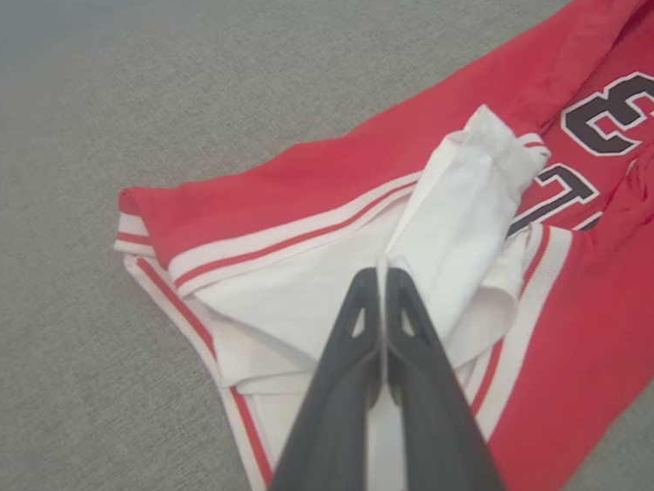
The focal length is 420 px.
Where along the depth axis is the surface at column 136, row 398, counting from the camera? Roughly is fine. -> 17 cm
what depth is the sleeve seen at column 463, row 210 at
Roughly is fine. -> 14 cm
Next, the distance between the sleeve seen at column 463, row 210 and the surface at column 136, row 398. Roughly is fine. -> 14 cm
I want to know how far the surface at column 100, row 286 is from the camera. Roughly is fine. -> 20 cm
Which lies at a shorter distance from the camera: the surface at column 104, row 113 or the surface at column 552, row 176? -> the surface at column 552, row 176
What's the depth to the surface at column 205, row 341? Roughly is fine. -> 17 cm
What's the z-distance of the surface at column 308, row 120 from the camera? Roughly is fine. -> 23 cm
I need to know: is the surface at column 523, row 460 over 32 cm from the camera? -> no
